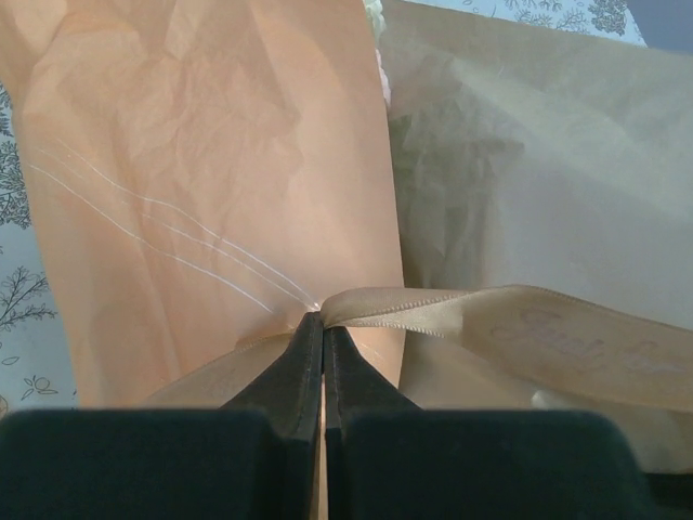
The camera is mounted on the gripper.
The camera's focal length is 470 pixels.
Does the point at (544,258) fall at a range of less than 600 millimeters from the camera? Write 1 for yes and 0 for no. 1
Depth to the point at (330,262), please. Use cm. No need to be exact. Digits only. 18
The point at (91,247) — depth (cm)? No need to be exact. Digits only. 26
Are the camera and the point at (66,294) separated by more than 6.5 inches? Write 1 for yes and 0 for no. 1
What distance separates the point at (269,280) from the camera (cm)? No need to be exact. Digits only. 18
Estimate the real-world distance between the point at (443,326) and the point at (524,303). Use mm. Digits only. 24
